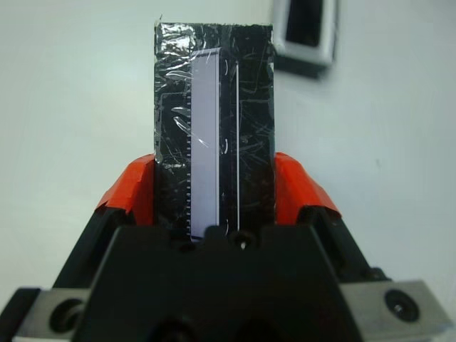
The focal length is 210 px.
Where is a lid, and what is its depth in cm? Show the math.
Pixel: (214, 135)
Opposite edges: (154, 131), (273, 131)
Size in the image = 273 - 154 = 119 px
True size ≈ 6.2 cm
Distance = focal length * true size / size in the image = 210 * 6.2 / 119 = 10.9 cm
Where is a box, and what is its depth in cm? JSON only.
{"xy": [308, 32], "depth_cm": 16.0}
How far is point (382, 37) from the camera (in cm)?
18.5
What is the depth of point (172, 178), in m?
0.110
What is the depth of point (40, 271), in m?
0.141
